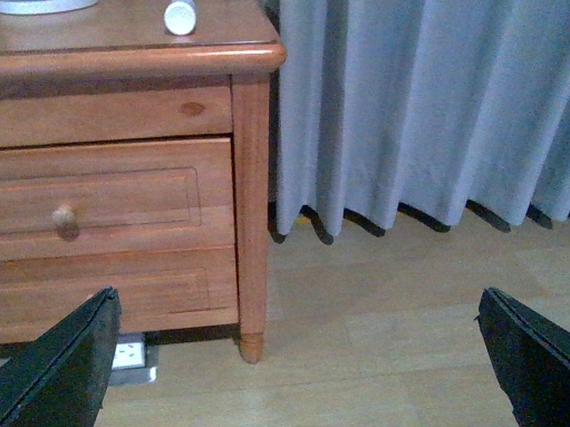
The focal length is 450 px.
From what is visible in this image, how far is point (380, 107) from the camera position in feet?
2.818

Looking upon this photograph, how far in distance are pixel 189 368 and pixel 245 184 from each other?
0.369m

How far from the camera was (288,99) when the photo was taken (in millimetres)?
796

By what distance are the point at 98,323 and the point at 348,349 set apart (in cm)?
72.1

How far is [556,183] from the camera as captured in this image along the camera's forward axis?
97.1 cm

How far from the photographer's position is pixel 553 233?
3.373 feet

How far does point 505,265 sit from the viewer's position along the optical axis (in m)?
0.942

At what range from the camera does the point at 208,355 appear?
29.01 inches

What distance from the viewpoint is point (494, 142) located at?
3.047 ft

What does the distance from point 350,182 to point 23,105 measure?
25.89 inches

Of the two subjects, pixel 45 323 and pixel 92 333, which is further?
pixel 45 323

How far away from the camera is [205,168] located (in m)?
0.494

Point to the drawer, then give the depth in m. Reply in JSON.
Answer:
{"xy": [66, 205], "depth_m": 0.493}

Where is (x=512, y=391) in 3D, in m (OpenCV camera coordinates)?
(0.046, 0.036, 0.093)

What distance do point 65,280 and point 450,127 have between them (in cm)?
73.9

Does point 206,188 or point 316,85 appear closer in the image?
point 206,188

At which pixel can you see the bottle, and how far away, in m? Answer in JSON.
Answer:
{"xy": [180, 16], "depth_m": 0.424}

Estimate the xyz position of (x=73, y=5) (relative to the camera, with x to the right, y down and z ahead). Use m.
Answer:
(-0.277, -0.273, 0.558)

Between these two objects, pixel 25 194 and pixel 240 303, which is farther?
pixel 240 303
